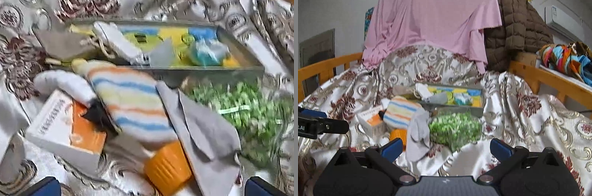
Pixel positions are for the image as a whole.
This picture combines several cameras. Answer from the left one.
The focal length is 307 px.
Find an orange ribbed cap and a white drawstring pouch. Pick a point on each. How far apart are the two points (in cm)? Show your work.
Orange ribbed cap: pixel (168, 168), depth ≈ 29.2 cm
White drawstring pouch: pixel (117, 41), depth ≈ 50.4 cm
Difference in the image plane ≈ 18.5 cm
Depth difference = 50.4 - 29.2 = 21.2 cm
Straight-line distance = sqrt(difference in the image plane^2 + depth difference^2) = sqrt(18.5^2 + 21.2^2) = 28.1 cm
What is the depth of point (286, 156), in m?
0.341
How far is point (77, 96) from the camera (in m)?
0.338
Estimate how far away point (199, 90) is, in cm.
42.3
